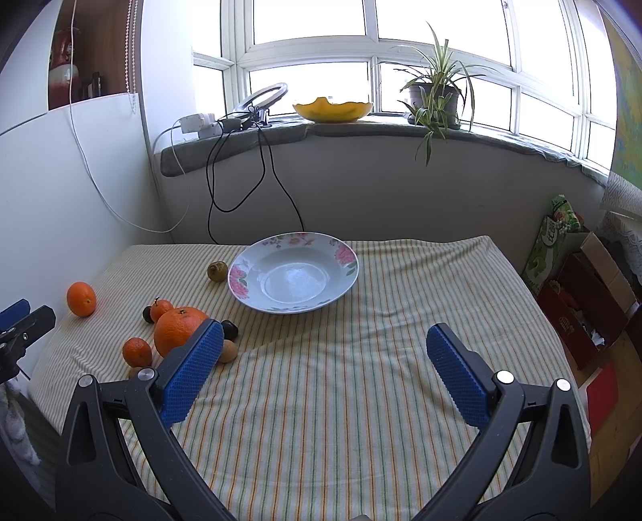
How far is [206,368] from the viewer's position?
3.41 inches

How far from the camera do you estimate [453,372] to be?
0.08 m

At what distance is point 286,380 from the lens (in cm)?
21.9

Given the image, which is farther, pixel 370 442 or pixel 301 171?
pixel 301 171

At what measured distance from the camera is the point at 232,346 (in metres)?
0.24

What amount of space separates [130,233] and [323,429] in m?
0.63

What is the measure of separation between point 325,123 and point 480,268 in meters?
0.43

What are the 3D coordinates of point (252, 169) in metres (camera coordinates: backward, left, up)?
(-0.550, 0.166, 0.199)

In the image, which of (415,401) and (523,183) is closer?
(415,401)

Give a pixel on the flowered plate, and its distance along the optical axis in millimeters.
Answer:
[345, 257], 351 millimeters

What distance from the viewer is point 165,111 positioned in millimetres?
549

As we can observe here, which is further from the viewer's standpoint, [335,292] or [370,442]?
[335,292]

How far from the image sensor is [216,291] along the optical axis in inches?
13.42

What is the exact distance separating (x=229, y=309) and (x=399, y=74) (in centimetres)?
131.3

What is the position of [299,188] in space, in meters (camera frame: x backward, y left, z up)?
(-0.574, 0.054, 0.155)

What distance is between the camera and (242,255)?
35.8cm

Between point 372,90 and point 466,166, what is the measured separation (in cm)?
83.4

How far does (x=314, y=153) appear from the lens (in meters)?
0.53
